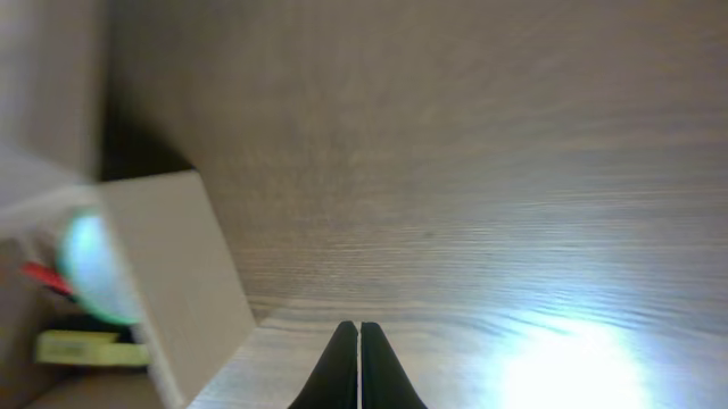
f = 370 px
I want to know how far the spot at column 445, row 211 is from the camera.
0.257 metres
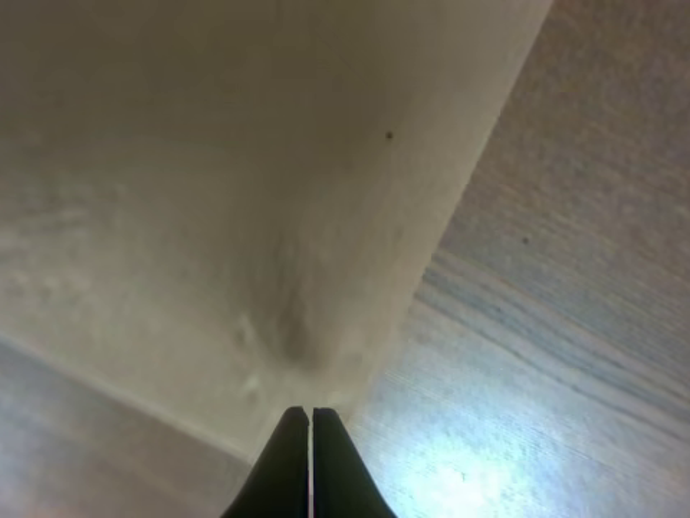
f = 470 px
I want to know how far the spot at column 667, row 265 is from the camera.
0.219 metres
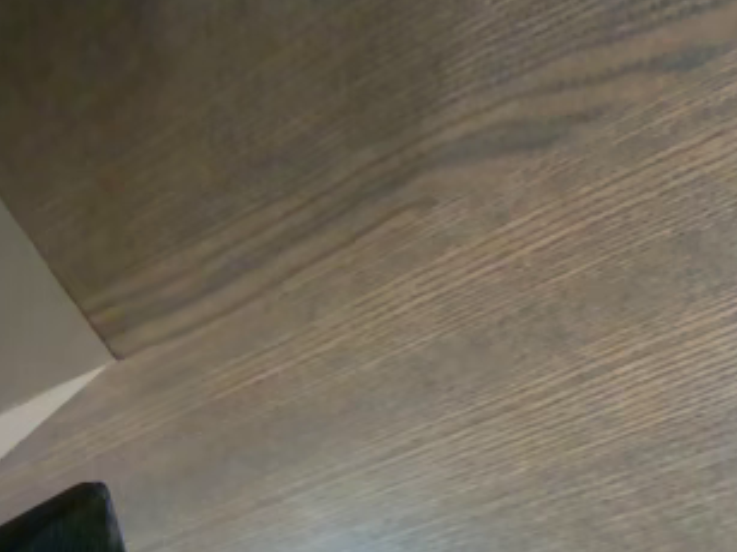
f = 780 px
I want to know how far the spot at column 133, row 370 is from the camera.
0.325 metres
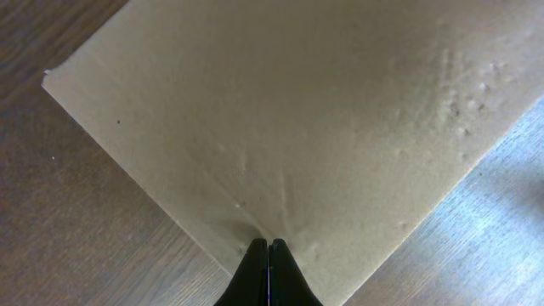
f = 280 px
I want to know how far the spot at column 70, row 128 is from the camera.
0.195 metres
